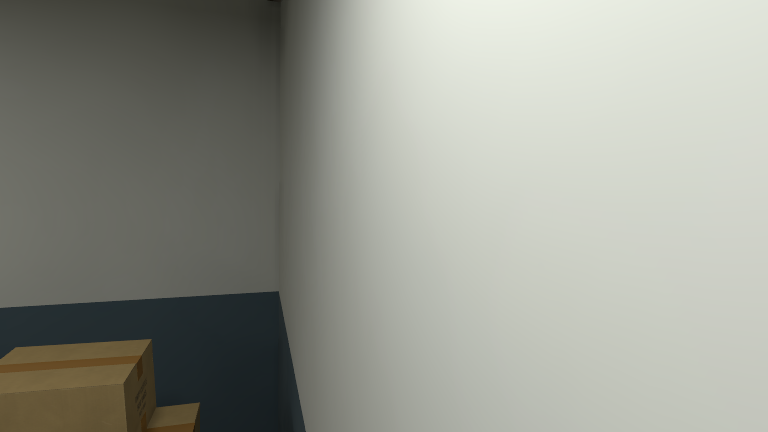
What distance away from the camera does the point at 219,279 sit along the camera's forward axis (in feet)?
7.227

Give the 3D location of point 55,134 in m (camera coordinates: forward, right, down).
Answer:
(1.872, -1.481, -0.367)

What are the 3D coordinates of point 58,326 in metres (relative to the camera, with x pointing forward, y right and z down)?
(2.012, -1.577, 0.535)

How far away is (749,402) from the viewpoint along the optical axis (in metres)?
0.133

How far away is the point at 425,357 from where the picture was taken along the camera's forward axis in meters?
0.380

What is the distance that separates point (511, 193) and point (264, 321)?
227.5cm

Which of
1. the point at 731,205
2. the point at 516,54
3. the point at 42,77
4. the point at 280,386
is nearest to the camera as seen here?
the point at 731,205

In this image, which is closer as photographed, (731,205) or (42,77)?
(731,205)

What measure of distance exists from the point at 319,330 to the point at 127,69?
5.540ft

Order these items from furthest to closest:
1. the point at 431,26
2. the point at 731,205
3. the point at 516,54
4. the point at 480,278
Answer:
1. the point at 431,26
2. the point at 480,278
3. the point at 516,54
4. the point at 731,205

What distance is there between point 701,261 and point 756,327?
0.025 meters

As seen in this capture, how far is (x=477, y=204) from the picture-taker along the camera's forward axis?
11.47 inches

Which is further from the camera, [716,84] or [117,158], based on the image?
[117,158]

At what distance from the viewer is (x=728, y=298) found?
13.9 centimetres

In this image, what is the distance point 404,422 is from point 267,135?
6.337 ft

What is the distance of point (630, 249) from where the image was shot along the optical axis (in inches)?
6.87

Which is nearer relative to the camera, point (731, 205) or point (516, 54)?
point (731, 205)

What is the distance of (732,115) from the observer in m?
0.137

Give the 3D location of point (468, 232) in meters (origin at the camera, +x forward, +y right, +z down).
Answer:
(0.304, 0.062, 0.012)

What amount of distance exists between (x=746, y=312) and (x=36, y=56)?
2.438m

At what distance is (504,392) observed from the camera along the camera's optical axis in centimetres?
26.2

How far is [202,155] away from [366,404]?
71.90 inches

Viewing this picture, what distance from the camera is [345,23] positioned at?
0.685m
